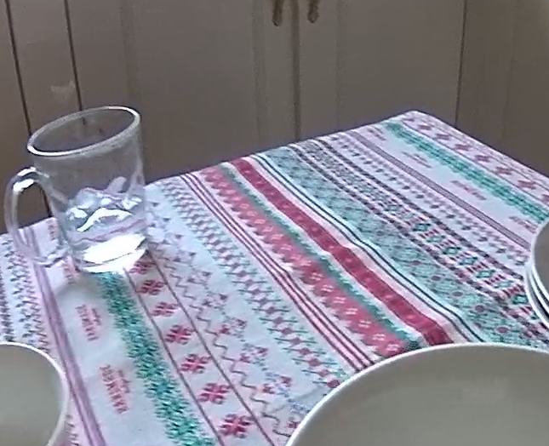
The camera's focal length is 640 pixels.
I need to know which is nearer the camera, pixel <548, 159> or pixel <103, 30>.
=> It's pixel <103, 30>.
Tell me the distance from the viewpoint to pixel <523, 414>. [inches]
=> The depth is 6.4 inches.
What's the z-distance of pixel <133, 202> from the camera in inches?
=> Estimated at 17.1 inches.
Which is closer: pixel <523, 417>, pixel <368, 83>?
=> That would be pixel <523, 417>.
